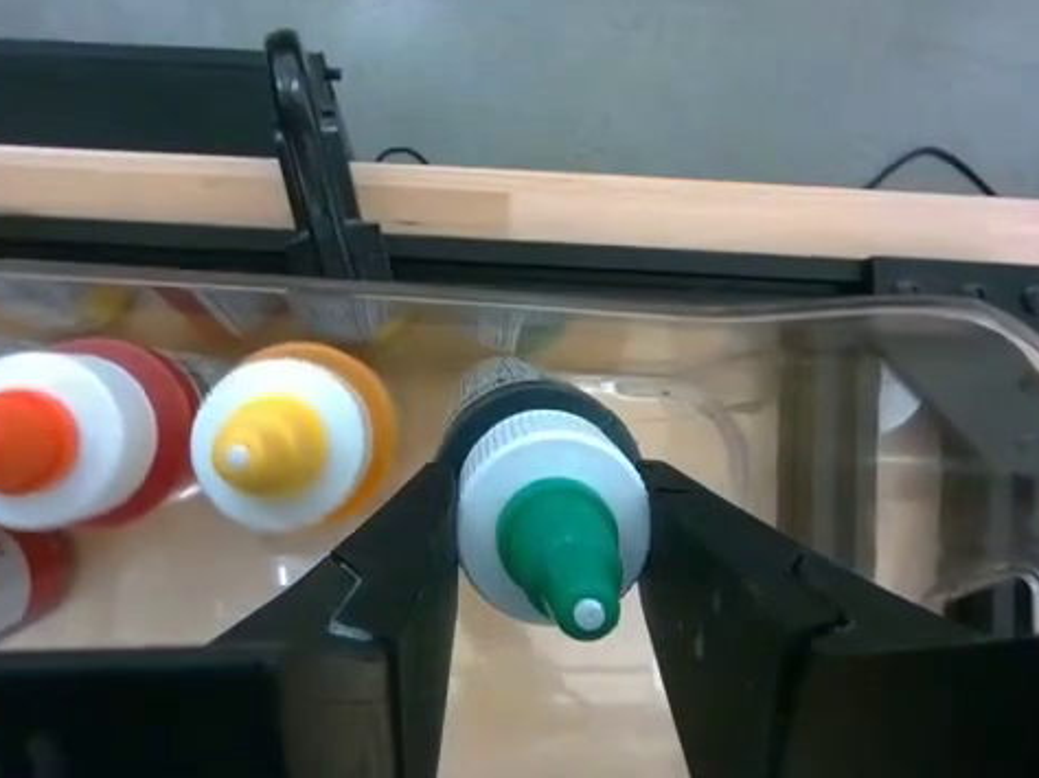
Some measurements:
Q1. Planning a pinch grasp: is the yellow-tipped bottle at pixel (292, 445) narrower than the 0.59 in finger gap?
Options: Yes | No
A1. No

